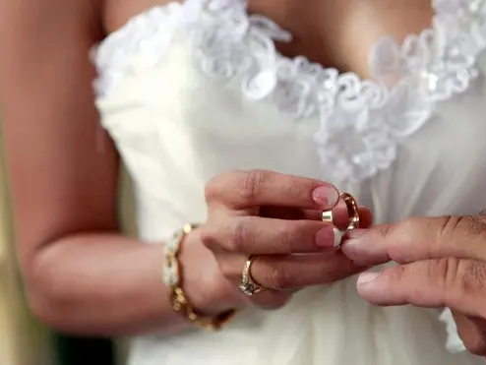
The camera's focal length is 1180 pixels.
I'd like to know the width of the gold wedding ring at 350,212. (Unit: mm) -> Approx. 18mm
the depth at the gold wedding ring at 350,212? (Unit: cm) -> Approx. 56.9cm
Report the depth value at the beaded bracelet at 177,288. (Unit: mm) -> Approx. 647mm
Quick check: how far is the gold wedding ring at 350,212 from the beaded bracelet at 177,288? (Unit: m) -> Approx. 0.129m
